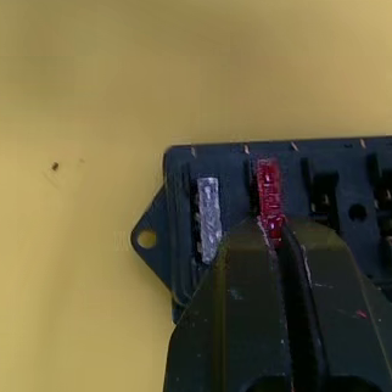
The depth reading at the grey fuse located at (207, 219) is 12 cm.
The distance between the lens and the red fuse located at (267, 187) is 12 cm.
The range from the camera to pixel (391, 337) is 6 cm.
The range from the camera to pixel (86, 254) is 14 cm.
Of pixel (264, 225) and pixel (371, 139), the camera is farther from pixel (371, 139).
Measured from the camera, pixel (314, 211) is 13 cm away.
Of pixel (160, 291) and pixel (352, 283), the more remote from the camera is pixel (160, 291).
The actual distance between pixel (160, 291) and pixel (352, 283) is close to 8 cm.
